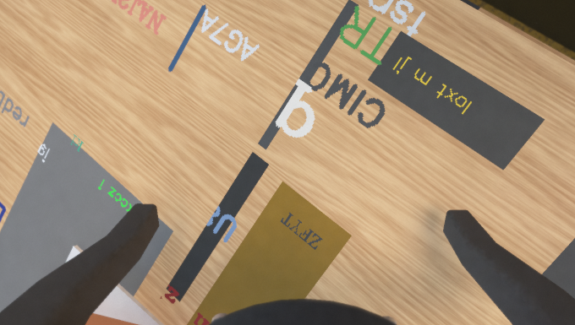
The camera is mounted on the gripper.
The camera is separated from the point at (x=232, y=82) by 21.0 centimetres.
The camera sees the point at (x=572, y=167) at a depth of 15.8 centimetres.
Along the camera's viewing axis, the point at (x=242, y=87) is 20.8 centimetres out.
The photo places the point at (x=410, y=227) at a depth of 18.2 centimetres.
